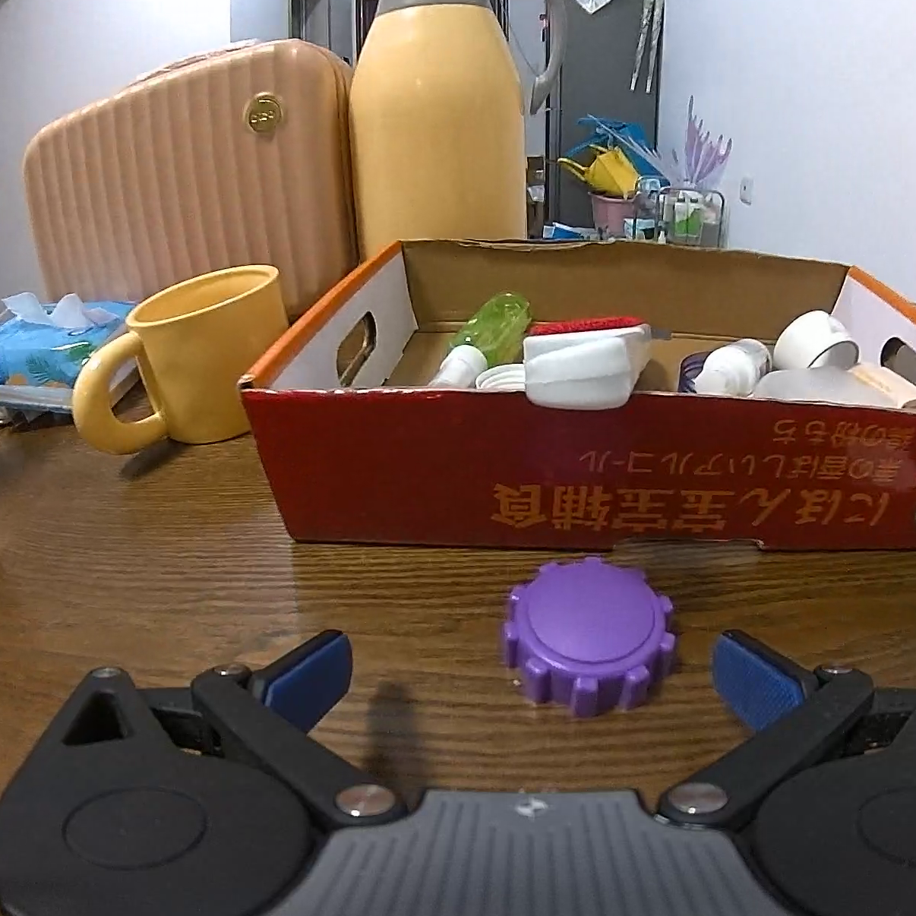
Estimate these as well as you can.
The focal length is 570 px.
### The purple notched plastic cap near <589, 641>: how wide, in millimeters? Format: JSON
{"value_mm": 49}

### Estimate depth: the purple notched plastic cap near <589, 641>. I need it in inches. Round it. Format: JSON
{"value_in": 6}

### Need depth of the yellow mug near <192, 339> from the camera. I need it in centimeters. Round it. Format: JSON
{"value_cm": 24}

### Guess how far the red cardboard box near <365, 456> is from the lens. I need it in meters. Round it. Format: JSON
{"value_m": 0.19}

